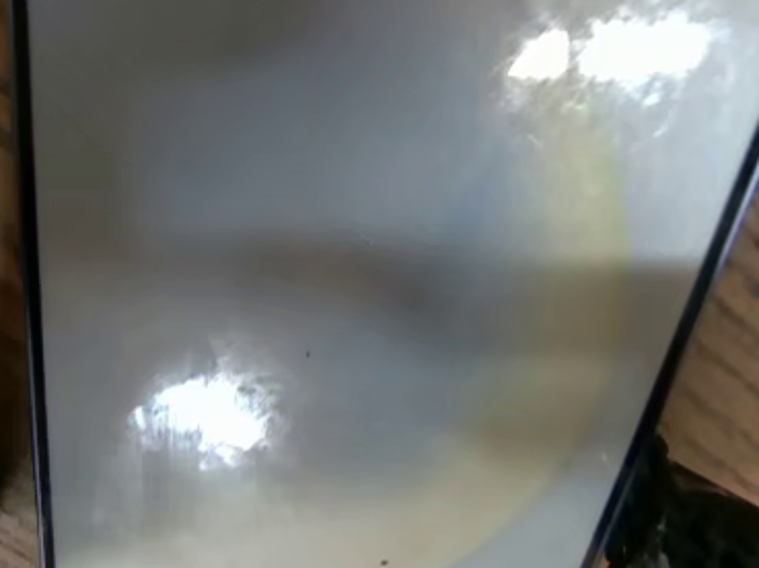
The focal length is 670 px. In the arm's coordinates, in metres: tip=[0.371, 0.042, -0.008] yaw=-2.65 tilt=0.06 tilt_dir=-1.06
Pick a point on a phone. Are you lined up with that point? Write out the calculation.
Phone: at (404, 95)
Going straight down, the gripper lands at: (301, 486)
Error right in the picture ~ 0.011 m
Error up in the picture ~ 0.056 m
Picture right, in the arm's axes = (cos(yaw), sin(yaw)) = (cos(-2.65), sin(-2.65)) = (-0.882, -0.472)
Picture up, in the arm's axes = (-sin(yaw), cos(yaw)) = (0.472, -0.882)
Move = error right * picture right + error up * picture up = 0.011 * (-0.882, -0.472) + 0.056 * (0.472, -0.882) = (0.017, -0.055) m
New position = tip + move = (0.371, 0.042) + (0.017, -0.055) = (0.388, -0.013) m
Length of the move = sqrt(0.017**2 + (-0.055)**2) = 0.058 m
Lined up (within 0.02 m)? 0.058 >= 0.02, so no
